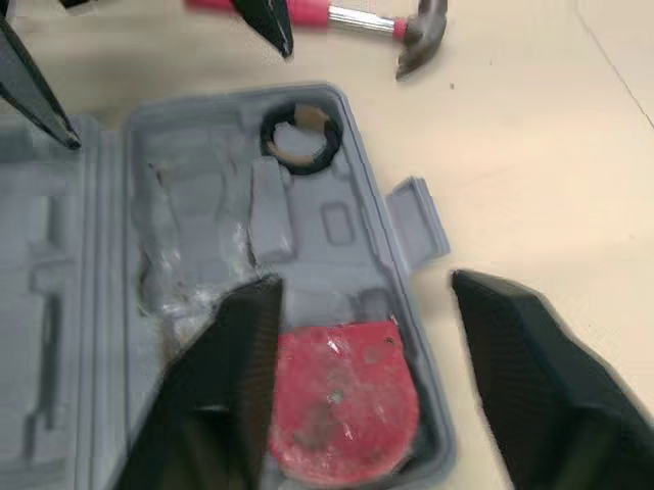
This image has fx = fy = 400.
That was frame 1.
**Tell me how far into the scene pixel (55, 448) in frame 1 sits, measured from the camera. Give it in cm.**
14.8

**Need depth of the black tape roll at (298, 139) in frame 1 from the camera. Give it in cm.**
21.7

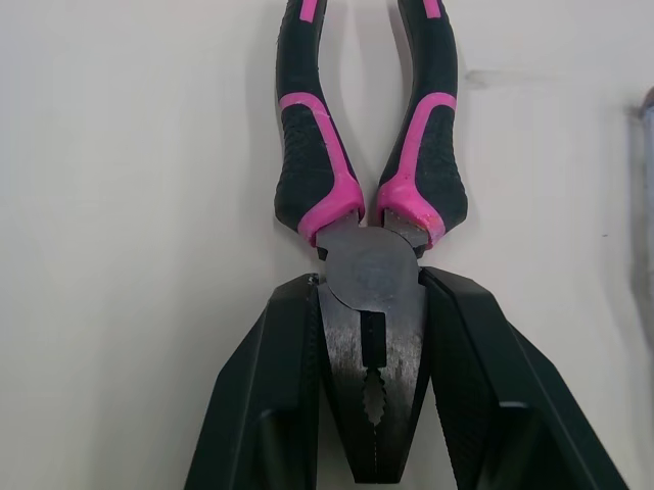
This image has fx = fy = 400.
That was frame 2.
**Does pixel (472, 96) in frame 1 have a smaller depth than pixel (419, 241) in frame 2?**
no

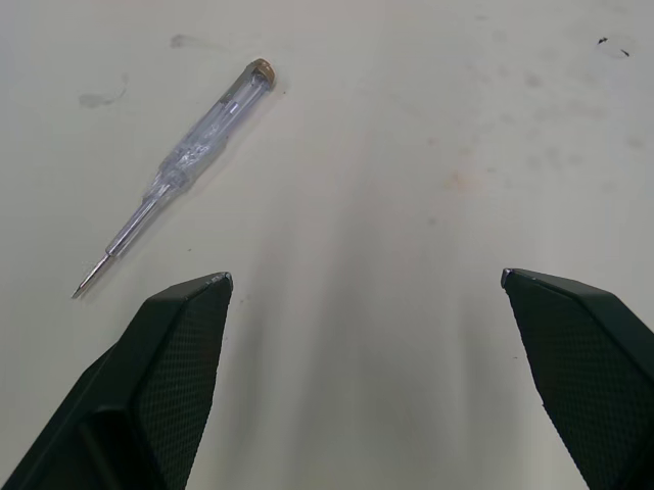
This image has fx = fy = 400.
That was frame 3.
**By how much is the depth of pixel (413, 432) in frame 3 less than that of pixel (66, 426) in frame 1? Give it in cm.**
2.1

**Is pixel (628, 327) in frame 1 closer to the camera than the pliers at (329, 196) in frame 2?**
no

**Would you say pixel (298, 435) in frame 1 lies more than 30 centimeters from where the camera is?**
no

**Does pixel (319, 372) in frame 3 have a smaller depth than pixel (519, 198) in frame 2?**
no

